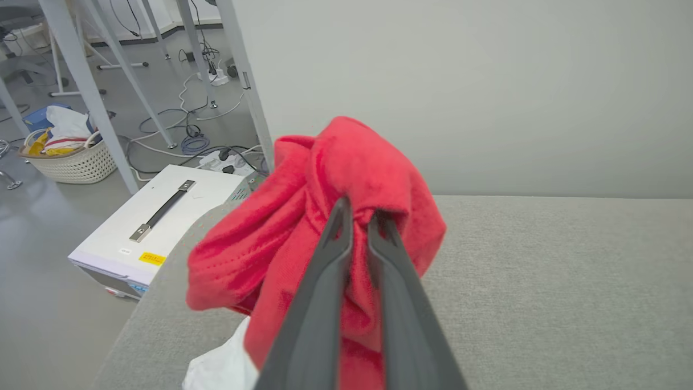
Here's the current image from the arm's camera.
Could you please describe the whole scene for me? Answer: A dark two-fingered gripper holds a bunched-up red cloth above a grey surface, with a piece of white material just below it. Behind it is a plain pale panel. To the left, a white case with a dark handle, a light-coloured basket with items in it, and several cables sit on a grey floor among table legs.
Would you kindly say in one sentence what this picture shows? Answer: The picture shows a gripper pinching a crumpled red cloth over a grey surface, with a white case, a basket and cables on the floor to the left.
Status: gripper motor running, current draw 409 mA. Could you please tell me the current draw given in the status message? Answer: The reported current draw is 409 mA.
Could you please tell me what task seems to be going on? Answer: Picking up a red cloth.
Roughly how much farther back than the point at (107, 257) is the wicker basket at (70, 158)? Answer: 33.5 cm
